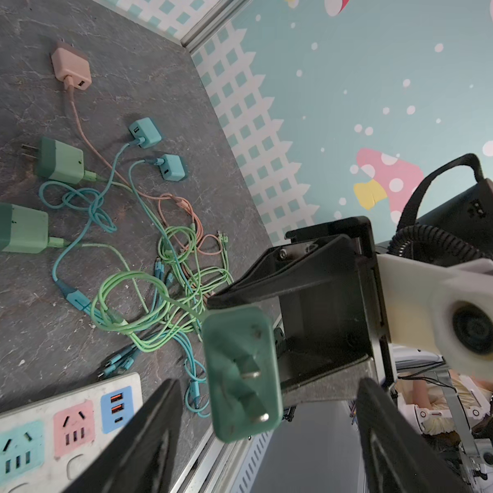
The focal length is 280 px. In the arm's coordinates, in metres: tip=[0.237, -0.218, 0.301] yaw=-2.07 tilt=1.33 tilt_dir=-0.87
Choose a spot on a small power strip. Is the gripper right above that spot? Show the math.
Small power strip: at (24, 450)
Where the gripper would land: (251, 399)
Offset right in the picture ≈ 0.031 m, ignoring height (the point only appears left of the landing spot because of the viewpoint)
Offset up in the picture ≈ -0.004 m
Picture right, in the arm's axes = (cos(yaw), sin(yaw)) = (cos(-2.07), sin(-2.07)) = (-0.479, -0.878)
Picture up, in the arm's axes = (-sin(yaw), cos(yaw)) = (0.878, -0.479)
Move = offset right * picture right + offset up * picture up = 0.031 * (-0.479, -0.878) + (-0.004) * (0.878, -0.479) = (-0.018, -0.025) m
Goal = tip + move = (0.237, -0.218) + (-0.018, -0.025) = (0.219, -0.243) m
Length of the move = sqrt((-0.018)^2 + (-0.025)^2) = 0.031 m
Lined up (within 0.02 m)? 0.031 >= 0.02, so no
